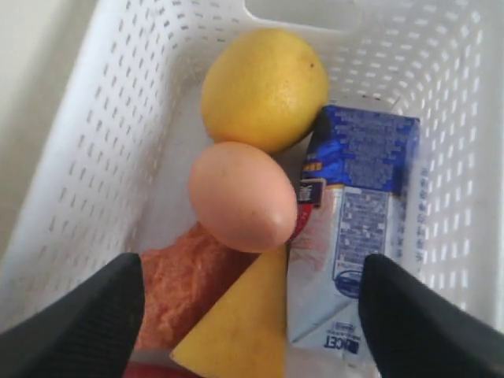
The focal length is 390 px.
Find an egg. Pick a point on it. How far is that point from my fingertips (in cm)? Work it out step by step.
Where the fingertips would meet: pixel (255, 282), depth ≈ 12.0 cm
Egg: pixel (242, 196), depth ≈ 16.0 cm
Ahead = object depth − fingertip depth = 16.0 − 12.0 = 4.0 cm
Right of the fingertips ≈ -0.5 cm
Down from the fingertips ≈ -2.4 cm
Straight-line distance = √(ahead² + right² + down²) = √(4.0² + (-0.5)² + (-2.4)²) = 4.7 cm
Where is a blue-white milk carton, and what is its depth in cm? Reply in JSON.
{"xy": [354, 227], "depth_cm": 15.7}
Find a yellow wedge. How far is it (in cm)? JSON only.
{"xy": [239, 323], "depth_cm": 16.2}
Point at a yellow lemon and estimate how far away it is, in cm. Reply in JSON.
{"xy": [264, 87], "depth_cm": 17.0}
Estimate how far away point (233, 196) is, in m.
0.162
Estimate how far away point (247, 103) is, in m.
0.171
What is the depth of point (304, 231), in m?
0.166
